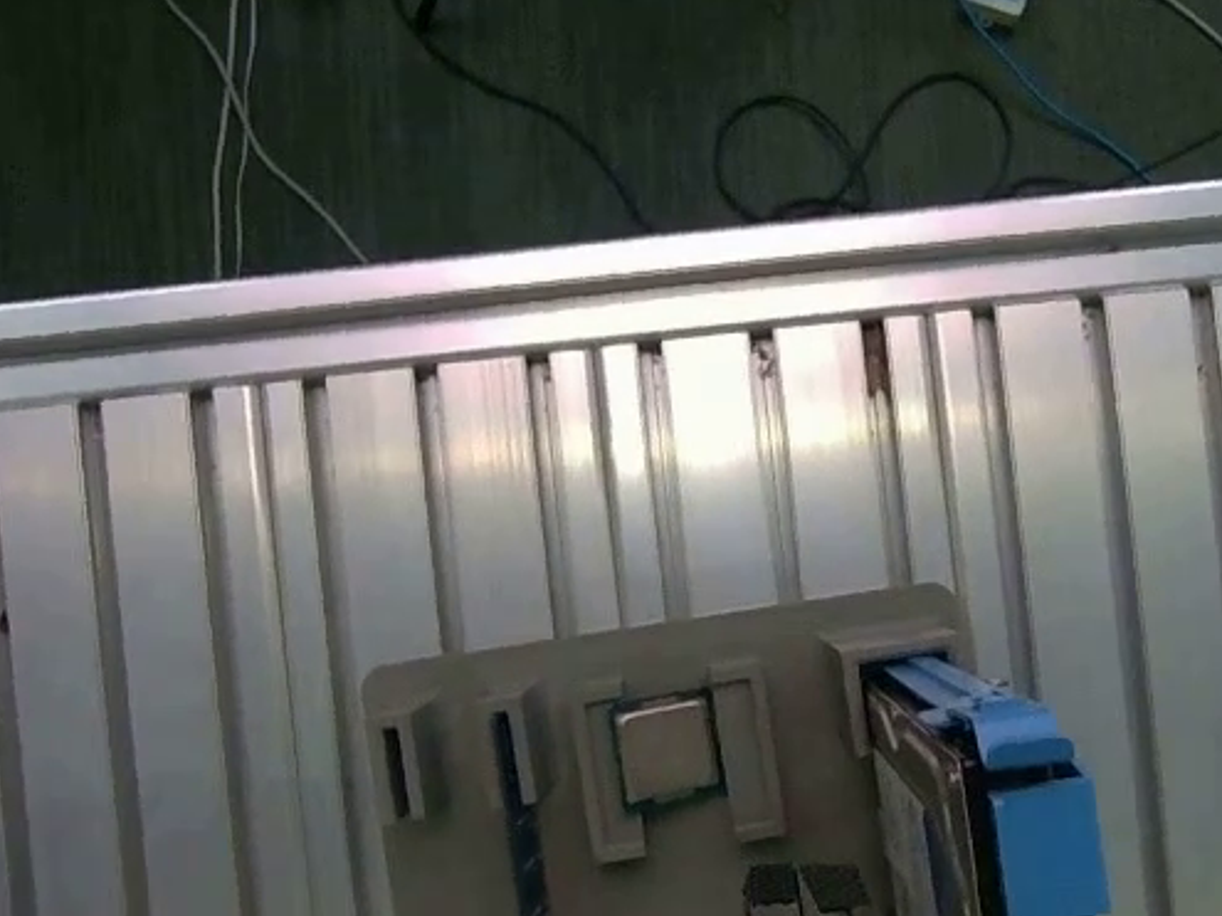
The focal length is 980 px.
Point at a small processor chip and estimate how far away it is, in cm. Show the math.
Location: (667, 749)
Edges: (659, 702), (674, 800)
Apparent size = √((674 − 659)² + (800 − 702)²) = 99 px
Real size ≈ 3.3 cm
Distance = focal length × real size ÷ apparent size = 980 × 3.3 ÷ 99 = 32.7 cm
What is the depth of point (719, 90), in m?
1.190
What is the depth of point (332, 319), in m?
0.349
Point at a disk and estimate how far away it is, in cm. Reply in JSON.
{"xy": [944, 823], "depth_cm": 20.8}
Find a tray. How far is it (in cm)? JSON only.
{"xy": [692, 645], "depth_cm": 33.7}
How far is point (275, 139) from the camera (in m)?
1.186
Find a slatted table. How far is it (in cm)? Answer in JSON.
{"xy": [248, 571], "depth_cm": 34.4}
